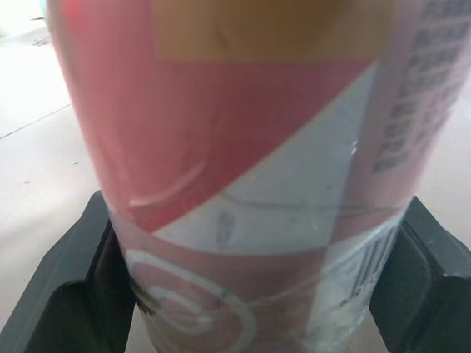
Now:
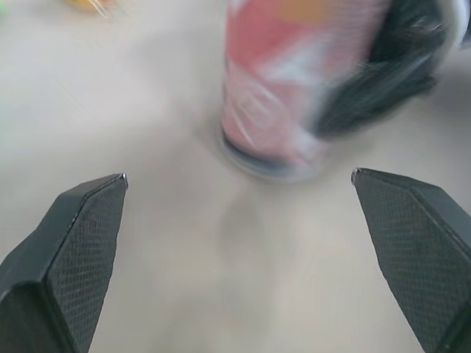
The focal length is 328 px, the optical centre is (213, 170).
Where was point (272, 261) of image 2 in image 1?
out of view
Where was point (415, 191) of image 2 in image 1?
on the gripper
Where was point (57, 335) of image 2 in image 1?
on the gripper
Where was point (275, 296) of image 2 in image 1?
out of view
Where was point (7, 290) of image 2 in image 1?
on the gripper
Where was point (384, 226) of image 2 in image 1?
on the gripper
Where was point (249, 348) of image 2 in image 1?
out of view
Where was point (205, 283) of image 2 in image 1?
out of view
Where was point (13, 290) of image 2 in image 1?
on the gripper
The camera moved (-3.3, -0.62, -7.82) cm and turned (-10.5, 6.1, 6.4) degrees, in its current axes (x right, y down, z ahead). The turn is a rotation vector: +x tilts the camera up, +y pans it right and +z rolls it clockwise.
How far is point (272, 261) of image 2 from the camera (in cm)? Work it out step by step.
Same point in image 1: out of view, so can't triangulate
Depth by eye ≈ 14.2 cm
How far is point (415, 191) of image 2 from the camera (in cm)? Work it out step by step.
Same point in image 1: it moves with the camera, so can't triangulate
Depth by eye ≈ 7.4 cm
